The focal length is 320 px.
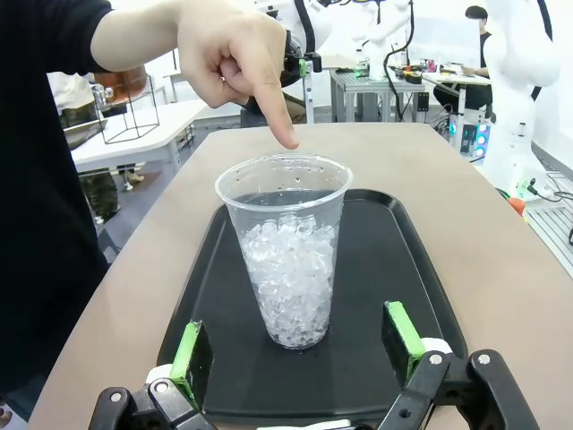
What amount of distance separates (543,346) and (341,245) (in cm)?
26.8

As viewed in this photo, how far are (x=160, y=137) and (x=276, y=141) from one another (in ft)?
1.11

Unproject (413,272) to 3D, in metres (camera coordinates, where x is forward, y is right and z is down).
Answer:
(0.346, 0.135, 0.046)

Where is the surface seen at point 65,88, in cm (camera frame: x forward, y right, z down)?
(159.9, -150.0, -94.6)

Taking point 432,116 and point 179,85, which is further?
point 179,85

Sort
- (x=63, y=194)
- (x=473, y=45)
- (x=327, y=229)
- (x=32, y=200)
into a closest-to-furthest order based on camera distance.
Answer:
(x=327, y=229) < (x=32, y=200) < (x=63, y=194) < (x=473, y=45)

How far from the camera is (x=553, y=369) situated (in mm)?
221

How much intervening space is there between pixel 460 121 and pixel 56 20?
105.82 inches

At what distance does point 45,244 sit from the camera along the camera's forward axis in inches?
13.32

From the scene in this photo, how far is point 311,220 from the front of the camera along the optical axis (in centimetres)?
19.2

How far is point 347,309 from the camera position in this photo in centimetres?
31.2

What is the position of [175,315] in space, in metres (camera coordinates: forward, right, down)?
(0.292, -0.114, 0.081)

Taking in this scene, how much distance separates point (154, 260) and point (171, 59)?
4024mm

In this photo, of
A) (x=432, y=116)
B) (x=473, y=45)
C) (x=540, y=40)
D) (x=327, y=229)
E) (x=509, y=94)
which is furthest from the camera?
(x=432, y=116)

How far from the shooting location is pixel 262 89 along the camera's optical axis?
0.22 metres

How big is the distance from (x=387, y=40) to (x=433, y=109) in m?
0.88

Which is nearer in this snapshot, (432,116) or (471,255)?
(471,255)

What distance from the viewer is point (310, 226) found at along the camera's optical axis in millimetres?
196

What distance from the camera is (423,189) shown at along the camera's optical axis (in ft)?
1.65

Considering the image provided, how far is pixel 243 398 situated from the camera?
239 millimetres

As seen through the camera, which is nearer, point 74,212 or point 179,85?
point 74,212

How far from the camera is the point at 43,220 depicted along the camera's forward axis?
1.101 feet

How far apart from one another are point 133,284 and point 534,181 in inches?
34.66
